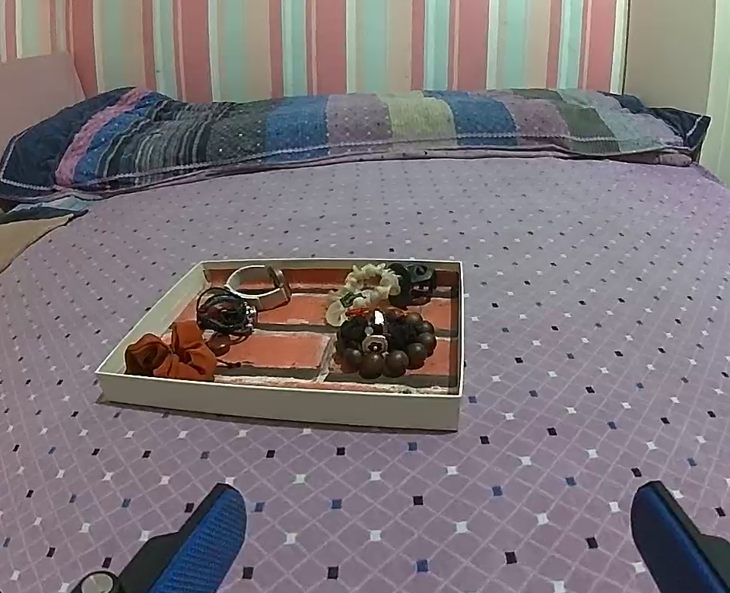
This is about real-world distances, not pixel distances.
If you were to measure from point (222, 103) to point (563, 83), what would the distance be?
1.318 metres

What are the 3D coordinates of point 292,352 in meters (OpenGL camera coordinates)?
(-0.070, -0.052, -0.448)

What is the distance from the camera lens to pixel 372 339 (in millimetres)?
407

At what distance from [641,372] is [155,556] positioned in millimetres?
428

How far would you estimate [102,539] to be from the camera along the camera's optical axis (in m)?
0.261

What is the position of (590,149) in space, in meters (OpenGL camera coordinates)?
(0.618, 0.436, -1.178)

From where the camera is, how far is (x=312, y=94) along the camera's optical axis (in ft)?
5.622

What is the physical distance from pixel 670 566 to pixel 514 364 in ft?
1.132

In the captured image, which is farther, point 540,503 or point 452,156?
point 452,156

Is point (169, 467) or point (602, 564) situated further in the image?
point (169, 467)

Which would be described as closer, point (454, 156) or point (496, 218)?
point (496, 218)

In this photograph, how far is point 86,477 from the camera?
0.311 meters

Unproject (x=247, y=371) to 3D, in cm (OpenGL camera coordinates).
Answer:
(-11.1, -6.7, -42.6)

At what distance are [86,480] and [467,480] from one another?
0.977 ft

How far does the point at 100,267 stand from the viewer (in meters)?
0.709

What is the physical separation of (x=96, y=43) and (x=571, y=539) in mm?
2230

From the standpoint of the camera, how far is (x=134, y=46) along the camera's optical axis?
1.580 metres

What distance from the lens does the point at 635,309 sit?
47.8cm

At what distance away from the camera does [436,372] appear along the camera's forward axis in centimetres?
40.5

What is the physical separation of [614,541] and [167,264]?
68.1cm

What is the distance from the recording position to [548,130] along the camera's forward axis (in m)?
1.176

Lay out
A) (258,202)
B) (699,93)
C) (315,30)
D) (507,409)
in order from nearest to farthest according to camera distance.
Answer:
(507,409)
(258,202)
(699,93)
(315,30)

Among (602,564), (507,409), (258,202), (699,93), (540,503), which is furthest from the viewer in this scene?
(699,93)
